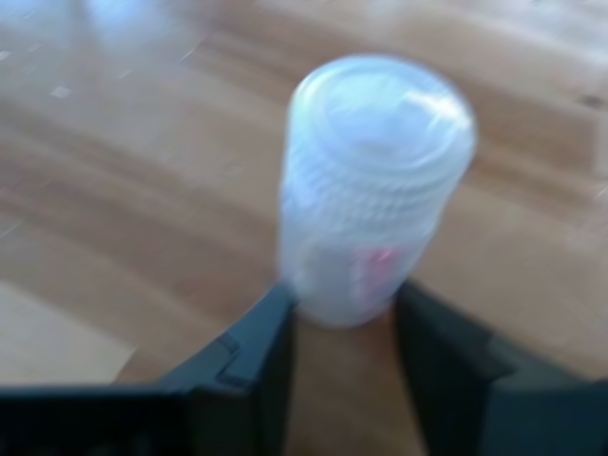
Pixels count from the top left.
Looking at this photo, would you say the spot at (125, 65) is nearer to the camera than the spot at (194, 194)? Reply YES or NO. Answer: NO.
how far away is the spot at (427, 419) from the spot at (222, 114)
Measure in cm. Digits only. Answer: 12.6
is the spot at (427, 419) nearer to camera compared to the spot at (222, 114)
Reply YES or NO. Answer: YES.
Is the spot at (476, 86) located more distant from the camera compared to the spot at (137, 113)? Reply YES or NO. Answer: YES.
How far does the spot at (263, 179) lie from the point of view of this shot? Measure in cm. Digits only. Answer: 14.2
